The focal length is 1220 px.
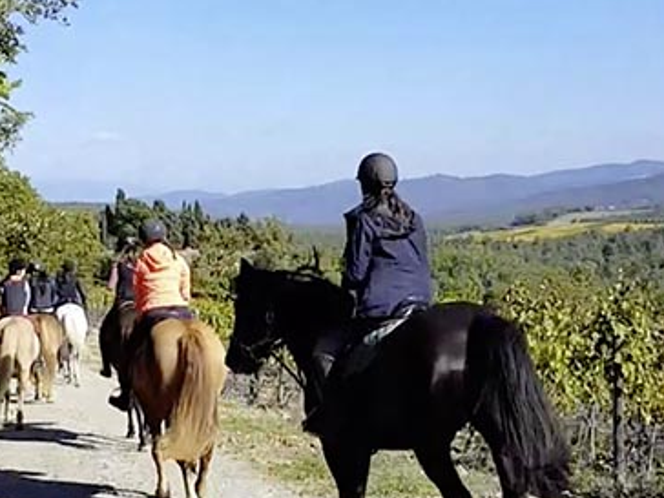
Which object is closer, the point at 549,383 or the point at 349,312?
the point at 349,312

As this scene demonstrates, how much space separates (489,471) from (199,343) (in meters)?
5.85

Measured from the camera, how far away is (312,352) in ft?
26.8

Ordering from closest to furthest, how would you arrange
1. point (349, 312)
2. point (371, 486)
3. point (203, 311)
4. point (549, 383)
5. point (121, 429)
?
point (349, 312)
point (371, 486)
point (121, 429)
point (549, 383)
point (203, 311)

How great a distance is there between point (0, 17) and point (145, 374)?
22.2ft

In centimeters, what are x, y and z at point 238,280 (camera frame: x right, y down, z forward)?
(-68, 23, 879)

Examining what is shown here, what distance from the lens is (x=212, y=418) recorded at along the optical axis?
929 cm

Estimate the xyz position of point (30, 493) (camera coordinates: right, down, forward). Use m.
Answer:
(-2.73, 2.21, 10.88)

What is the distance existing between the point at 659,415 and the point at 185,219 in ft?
169

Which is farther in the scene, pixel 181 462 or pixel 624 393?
pixel 624 393

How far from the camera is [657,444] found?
932 inches

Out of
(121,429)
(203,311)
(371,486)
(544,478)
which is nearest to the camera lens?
(544,478)

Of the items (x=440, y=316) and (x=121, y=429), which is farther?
(x=121, y=429)

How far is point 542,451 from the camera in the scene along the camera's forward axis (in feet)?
21.8

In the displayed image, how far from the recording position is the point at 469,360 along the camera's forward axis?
684 centimetres

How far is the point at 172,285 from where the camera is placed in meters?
10.6

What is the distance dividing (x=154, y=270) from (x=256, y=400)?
11681 millimetres

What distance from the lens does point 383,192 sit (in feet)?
24.5

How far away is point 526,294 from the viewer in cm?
2542

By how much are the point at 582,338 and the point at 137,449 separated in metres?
7.17

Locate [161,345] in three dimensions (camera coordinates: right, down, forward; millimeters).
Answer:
(-1355, 770, 9631)

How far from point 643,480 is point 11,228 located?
899 centimetres

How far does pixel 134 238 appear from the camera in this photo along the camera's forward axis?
1414 cm
